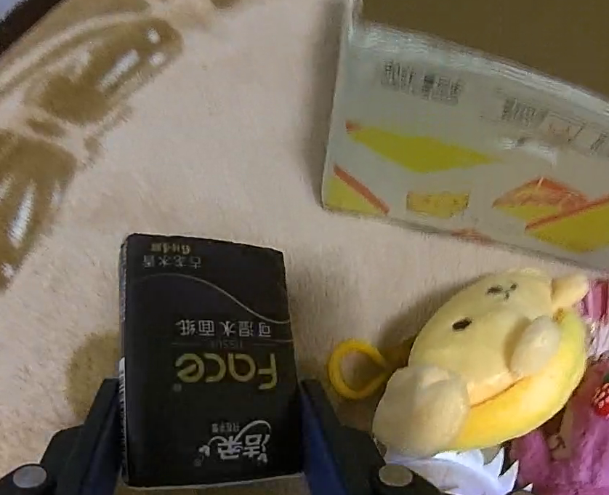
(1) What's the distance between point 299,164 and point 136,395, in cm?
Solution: 15.3 cm
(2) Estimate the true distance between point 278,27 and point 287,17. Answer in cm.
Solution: 1.4 cm
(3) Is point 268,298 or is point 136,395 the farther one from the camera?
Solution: point 268,298
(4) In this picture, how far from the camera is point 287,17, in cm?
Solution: 27.4 cm
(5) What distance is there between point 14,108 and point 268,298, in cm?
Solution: 23.1 cm
